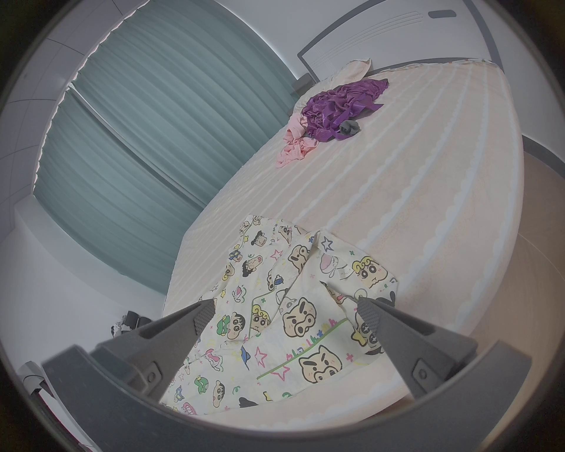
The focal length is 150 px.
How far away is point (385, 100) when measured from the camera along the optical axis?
0.378 meters

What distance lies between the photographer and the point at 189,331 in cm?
6.0

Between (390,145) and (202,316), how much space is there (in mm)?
411

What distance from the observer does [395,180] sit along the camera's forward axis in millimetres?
221

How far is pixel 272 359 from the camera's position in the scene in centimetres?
15.7

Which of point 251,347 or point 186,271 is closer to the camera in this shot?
point 251,347

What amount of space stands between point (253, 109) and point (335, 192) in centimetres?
159.6

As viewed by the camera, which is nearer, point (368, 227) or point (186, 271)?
point (368, 227)

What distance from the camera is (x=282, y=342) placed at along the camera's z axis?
16.3cm

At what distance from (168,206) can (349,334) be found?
6.421 ft

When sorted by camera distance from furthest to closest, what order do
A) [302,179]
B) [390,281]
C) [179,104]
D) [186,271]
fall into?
[179,104]
[186,271]
[302,179]
[390,281]

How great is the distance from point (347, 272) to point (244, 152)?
164.4 centimetres

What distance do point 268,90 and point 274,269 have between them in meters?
1.851

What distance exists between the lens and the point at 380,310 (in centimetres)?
6.7

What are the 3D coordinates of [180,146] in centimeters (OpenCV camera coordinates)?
(-101.2, -79.1, 123.3)

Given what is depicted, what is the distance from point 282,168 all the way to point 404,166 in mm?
434

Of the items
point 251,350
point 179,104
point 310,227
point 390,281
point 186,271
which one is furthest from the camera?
point 179,104

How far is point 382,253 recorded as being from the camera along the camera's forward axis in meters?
0.177

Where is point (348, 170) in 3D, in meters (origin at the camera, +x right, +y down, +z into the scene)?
(0.149, -0.124, 0.314)

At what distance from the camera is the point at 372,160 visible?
0.282 metres

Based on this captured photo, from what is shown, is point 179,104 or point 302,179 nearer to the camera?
point 302,179

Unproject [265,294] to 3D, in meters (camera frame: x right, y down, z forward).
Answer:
(-0.030, 0.122, 0.258)

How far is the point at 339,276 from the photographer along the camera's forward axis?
0.643 ft
